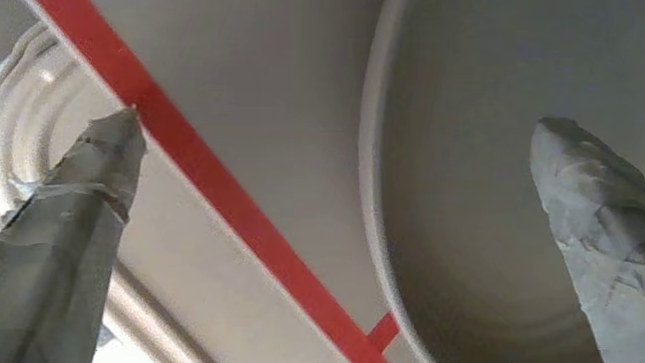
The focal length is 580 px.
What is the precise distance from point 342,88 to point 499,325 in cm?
10.1

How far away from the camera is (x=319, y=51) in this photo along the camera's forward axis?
0.494ft

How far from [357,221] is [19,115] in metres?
0.14

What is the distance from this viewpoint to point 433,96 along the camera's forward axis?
0.547ft

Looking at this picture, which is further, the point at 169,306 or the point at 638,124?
the point at 169,306

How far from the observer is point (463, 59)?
0.556ft

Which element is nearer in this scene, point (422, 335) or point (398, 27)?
point (398, 27)

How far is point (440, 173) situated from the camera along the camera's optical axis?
0.17 metres

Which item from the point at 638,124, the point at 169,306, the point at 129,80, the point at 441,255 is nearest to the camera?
the point at 129,80

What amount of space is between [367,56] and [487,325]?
100 mm

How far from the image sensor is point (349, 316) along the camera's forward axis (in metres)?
0.18

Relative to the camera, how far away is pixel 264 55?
0.14 meters

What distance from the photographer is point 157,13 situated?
128mm

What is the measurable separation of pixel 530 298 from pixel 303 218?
95 mm

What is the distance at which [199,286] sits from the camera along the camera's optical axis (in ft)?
0.85

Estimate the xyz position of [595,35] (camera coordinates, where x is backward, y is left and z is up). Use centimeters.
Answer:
(-19.6, -9.2, 4.9)

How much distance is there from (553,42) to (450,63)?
1.72 inches

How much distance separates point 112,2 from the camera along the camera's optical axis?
4.82 inches

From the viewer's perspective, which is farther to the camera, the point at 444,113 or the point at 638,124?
the point at 638,124

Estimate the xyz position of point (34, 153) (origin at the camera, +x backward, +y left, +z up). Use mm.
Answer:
(-222, 114, 11)

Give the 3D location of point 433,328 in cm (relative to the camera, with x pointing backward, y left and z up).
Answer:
(-17.2, -3.3, -4.3)

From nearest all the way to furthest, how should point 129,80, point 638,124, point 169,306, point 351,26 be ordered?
1. point 129,80
2. point 351,26
3. point 638,124
4. point 169,306

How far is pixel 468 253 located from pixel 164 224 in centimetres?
13.2
